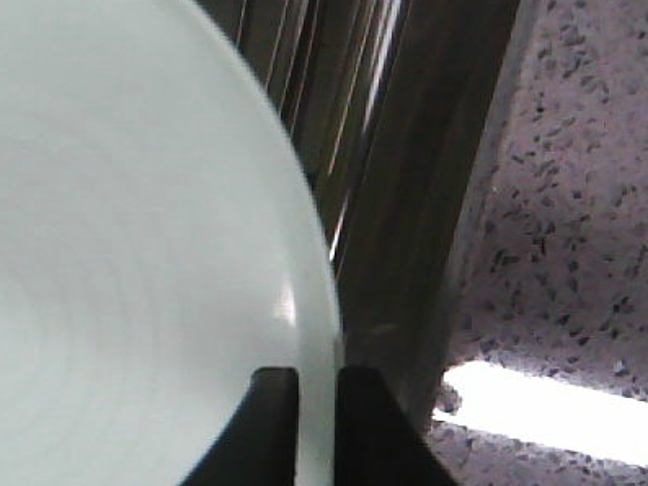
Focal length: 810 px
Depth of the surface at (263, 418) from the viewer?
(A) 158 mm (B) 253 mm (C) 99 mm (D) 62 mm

(C) 99 mm

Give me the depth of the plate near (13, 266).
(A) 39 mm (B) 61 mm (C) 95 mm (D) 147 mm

(D) 147 mm

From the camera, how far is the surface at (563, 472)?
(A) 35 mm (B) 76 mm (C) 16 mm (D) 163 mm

(D) 163 mm

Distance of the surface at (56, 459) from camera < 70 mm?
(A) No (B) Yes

(A) No

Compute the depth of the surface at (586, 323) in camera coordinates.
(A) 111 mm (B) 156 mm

(B) 156 mm

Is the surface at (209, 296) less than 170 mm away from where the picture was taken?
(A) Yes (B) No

(A) Yes

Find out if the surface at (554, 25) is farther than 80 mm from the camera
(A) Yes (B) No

(A) Yes

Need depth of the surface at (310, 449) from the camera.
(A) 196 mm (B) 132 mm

(B) 132 mm

